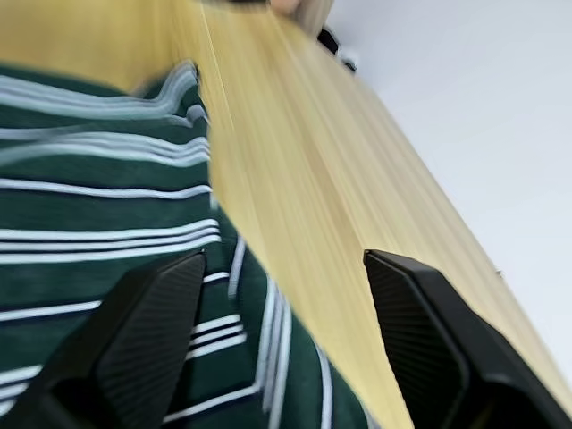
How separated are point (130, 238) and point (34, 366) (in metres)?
0.059

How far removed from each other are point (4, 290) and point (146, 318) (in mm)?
71

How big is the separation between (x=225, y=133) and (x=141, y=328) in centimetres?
19.8

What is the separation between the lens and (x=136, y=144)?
0.158 m

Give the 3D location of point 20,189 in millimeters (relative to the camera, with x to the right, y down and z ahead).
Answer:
(-110, -17, 111)

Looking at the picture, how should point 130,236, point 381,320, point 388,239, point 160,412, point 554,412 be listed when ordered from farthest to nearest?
point 388,239 > point 130,236 > point 381,320 > point 160,412 > point 554,412

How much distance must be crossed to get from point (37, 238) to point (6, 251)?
0.035 ft

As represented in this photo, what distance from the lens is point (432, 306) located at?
62 millimetres

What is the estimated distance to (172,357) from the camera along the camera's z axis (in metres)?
0.077

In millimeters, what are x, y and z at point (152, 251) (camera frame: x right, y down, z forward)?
(-64, 10, 130)

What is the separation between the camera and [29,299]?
0.316 feet

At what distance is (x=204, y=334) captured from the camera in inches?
4.57

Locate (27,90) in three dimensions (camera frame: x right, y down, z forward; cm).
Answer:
(-13.0, -7.0, 13.3)

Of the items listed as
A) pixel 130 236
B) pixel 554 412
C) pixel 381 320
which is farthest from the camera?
pixel 130 236

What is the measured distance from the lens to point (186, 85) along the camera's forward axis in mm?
223

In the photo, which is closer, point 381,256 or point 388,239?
point 381,256

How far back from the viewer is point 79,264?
0.367 feet

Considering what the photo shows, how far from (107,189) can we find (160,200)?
24 millimetres

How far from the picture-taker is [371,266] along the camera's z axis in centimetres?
9.7

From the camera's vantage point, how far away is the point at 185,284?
88 millimetres

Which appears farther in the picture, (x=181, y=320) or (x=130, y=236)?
(x=130, y=236)

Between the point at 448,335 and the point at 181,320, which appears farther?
the point at 181,320
